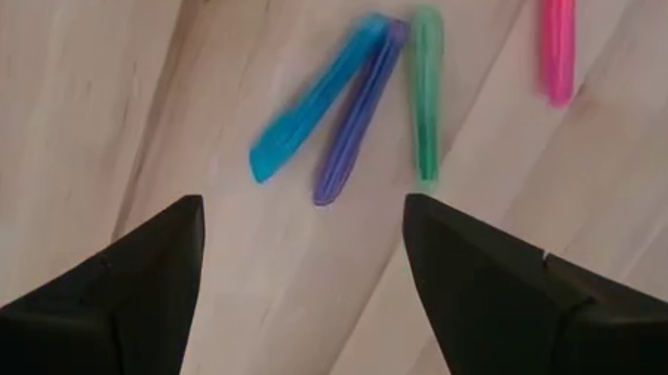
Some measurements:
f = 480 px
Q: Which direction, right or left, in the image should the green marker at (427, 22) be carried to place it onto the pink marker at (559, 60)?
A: right
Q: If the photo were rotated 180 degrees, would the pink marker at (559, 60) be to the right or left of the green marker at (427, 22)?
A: left
